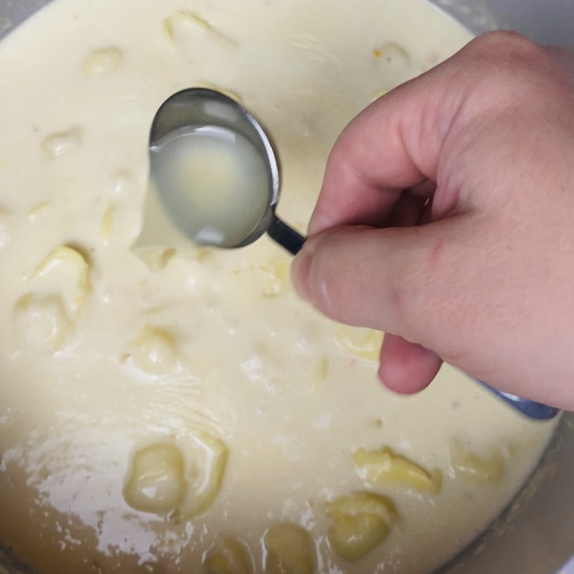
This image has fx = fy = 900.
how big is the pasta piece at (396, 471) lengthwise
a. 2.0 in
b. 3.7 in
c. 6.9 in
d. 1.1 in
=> d
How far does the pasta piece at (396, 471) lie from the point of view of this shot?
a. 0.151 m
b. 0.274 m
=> b
